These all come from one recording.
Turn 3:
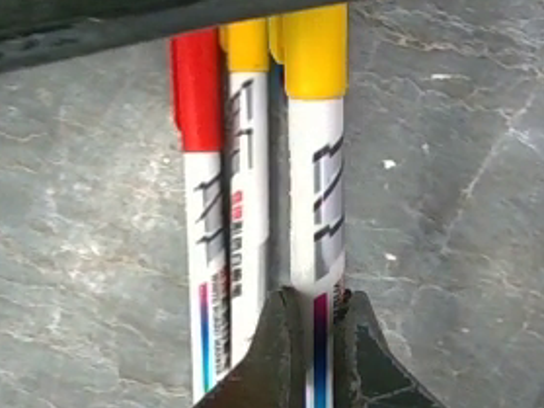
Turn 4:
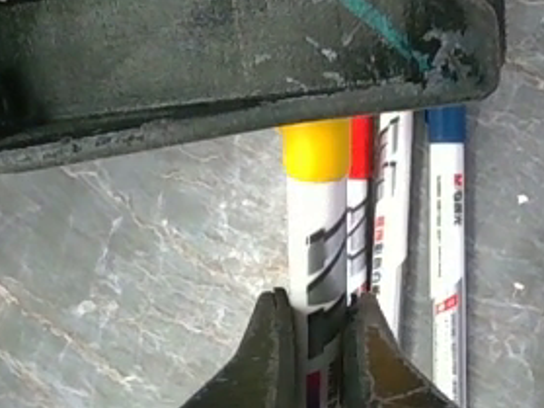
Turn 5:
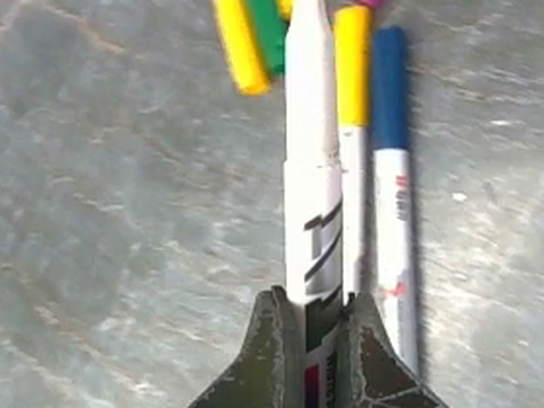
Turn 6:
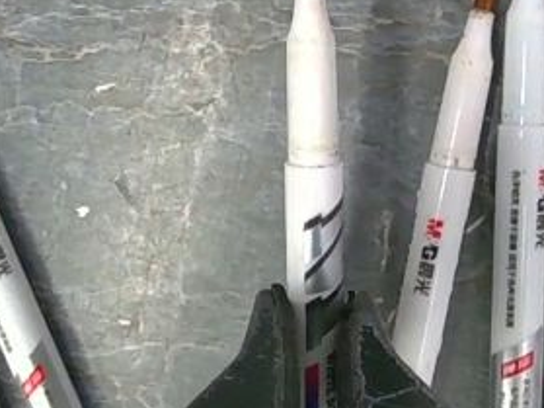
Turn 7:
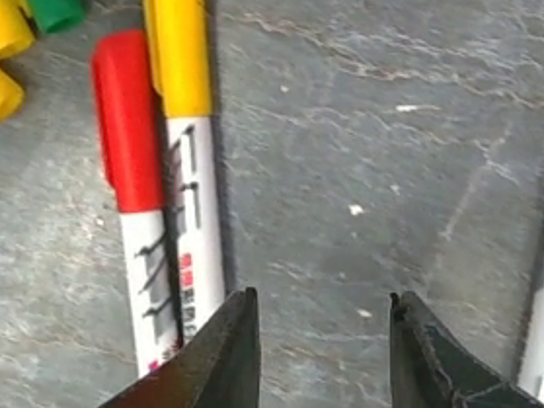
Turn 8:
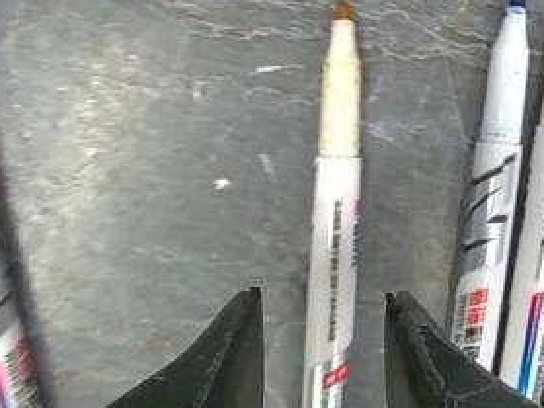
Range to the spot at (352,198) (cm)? about 16cm
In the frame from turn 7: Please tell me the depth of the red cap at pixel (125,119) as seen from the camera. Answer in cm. about 18cm
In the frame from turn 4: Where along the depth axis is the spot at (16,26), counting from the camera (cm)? about 11cm
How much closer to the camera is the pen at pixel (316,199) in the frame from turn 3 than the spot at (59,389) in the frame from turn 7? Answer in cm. 6cm
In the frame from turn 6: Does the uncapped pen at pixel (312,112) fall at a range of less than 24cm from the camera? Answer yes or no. yes
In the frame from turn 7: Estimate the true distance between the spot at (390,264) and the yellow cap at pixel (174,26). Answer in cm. about 8cm
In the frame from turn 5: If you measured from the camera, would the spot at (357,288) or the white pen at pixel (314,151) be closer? the white pen at pixel (314,151)
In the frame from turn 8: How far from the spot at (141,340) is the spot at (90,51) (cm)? about 7cm
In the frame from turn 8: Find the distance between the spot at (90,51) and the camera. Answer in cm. about 17cm
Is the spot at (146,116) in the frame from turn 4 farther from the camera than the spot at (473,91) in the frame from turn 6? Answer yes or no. no
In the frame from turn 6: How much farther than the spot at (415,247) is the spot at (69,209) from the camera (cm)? about 2cm
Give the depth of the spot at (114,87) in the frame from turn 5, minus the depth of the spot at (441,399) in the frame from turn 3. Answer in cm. 13cm
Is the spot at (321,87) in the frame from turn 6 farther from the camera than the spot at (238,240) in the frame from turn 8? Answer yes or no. no
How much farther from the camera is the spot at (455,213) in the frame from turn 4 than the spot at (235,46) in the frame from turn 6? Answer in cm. 6cm
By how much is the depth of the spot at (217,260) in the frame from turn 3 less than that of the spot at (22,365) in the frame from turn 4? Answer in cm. 9cm
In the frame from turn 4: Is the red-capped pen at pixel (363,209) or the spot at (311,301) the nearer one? the spot at (311,301)
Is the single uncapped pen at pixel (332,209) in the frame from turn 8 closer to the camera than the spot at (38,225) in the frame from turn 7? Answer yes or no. yes
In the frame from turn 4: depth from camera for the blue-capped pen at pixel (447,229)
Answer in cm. about 22cm
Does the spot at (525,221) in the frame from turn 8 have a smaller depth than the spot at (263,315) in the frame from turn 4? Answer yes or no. no
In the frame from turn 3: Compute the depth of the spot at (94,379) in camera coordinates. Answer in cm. about 23cm
